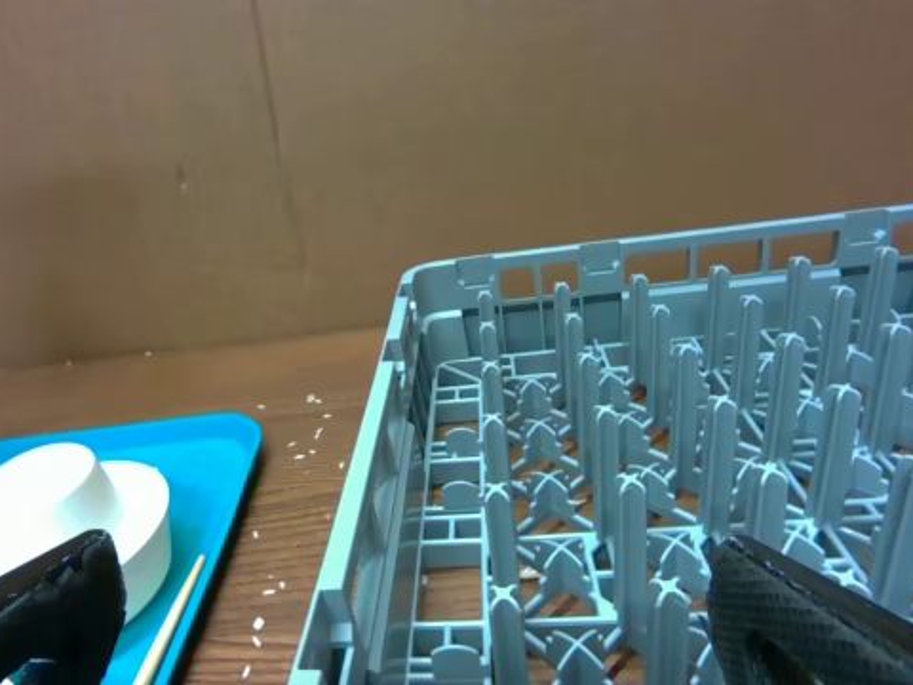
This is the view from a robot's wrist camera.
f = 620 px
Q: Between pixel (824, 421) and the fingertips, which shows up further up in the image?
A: Pixel (824, 421).
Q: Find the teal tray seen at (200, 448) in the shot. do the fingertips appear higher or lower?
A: Lower.
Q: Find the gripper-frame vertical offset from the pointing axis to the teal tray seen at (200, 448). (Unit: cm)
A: Down by 20.3 cm.
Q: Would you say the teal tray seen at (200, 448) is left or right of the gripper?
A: Left.
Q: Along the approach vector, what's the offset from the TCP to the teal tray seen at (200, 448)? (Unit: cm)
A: 32.5 cm.
